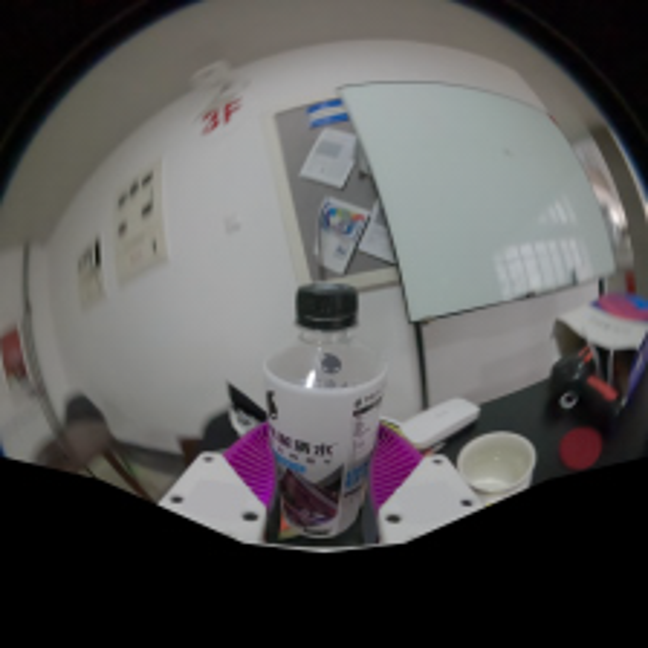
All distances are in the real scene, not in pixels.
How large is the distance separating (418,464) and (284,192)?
116.2cm

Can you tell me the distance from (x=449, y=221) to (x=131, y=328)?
5.990 feet

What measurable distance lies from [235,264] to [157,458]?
1.765 metres

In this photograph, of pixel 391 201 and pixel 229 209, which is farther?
pixel 229 209

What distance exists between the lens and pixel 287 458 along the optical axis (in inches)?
4.05

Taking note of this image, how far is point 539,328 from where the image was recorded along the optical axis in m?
0.962

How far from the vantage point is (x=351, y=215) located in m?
1.015

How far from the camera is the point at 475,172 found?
0.571m

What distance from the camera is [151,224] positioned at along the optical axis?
116.5 centimetres

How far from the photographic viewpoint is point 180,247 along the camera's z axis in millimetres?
1169

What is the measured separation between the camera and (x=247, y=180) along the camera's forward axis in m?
1.061

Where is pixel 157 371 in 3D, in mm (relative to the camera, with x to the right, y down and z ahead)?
(-1072, 313, 1345)

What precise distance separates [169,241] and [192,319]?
1.551 feet

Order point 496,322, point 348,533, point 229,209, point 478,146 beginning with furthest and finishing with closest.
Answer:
point 229,209 → point 496,322 → point 478,146 → point 348,533

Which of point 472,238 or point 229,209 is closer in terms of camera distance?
point 472,238

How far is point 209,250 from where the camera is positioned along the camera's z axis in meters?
1.150

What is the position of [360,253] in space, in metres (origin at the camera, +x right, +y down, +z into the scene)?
(0.151, -0.297, 1.039)

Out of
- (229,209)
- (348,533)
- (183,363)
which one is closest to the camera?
(348,533)

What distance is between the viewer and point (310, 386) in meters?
0.089

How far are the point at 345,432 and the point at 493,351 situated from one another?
4.076 feet

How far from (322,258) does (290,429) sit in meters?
1.022

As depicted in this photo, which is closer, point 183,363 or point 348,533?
point 348,533

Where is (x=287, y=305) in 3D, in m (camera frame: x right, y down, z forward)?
(-0.167, -0.082, 1.147)
